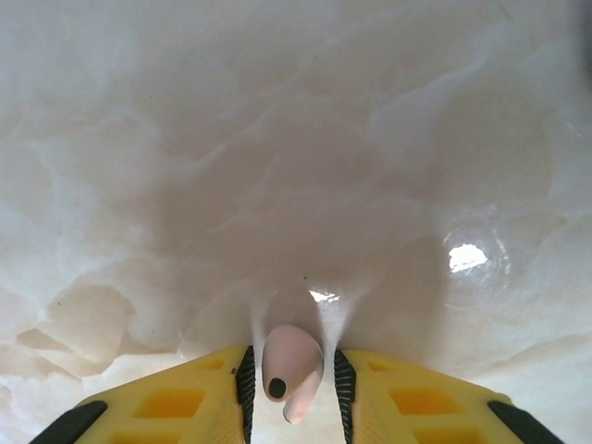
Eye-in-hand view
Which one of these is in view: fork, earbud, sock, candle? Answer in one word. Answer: Earbud
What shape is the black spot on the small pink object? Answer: The black spot is oval.
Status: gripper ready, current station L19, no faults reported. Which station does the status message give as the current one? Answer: The current station is L19.
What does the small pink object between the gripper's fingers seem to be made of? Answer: It seems to be made of smooth plastic.
